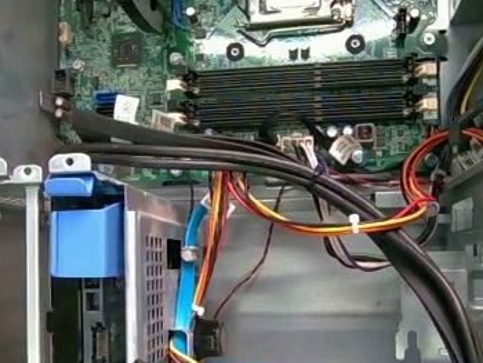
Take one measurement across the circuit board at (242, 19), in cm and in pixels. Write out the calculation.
Real size ≈ 24.0 cm
Edges: (61, 19), (434, 19)
Apparent size = 434 - 61 = 373 px
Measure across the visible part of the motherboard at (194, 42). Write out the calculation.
Real size ≈ 24.4 cm
Edges: (60, 42), (442, 42)
Apparent size = 442 - 60 = 382 px
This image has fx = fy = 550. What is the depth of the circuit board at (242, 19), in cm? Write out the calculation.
Depth = focal length * real size / apparent size = 550 * 24.0 / 373 = 35.4 cm
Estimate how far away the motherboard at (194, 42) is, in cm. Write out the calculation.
Depth = focal length * real size / apparent size = 550 * 24.4 / 382 = 35.1 cm
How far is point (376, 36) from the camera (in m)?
0.332
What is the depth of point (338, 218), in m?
0.286
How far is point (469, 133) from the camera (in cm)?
28.0
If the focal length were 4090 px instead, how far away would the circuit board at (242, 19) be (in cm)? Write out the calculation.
Depth = focal length * real size / apparent size = 4090 * 24.0 / 373 = 263.2 cm
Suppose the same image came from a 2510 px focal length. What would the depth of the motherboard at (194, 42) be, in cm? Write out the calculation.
Depth = focal length * real size / apparent size = 2510 * 24.4 / 382 = 160.3 cm
